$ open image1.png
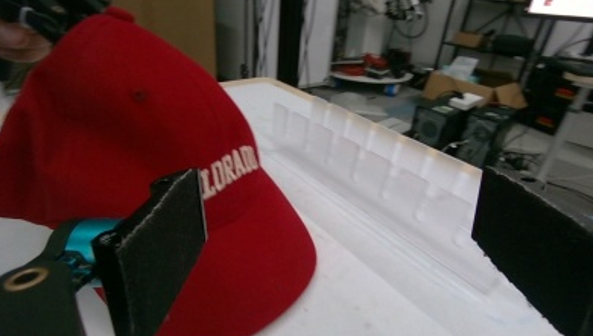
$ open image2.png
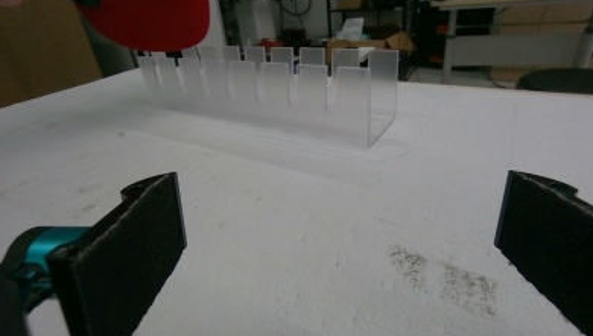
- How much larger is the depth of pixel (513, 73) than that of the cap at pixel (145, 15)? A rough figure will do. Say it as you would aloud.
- One hundred eighty-three centimetres
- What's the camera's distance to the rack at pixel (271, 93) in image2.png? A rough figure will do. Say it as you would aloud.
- Thirty centimetres
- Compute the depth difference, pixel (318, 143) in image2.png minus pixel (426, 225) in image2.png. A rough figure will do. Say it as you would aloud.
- Ten centimetres
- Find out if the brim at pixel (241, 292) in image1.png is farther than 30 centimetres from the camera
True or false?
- False
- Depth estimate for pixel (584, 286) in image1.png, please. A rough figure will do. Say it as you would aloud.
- Six centimetres
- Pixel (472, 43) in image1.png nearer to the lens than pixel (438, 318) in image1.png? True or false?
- False
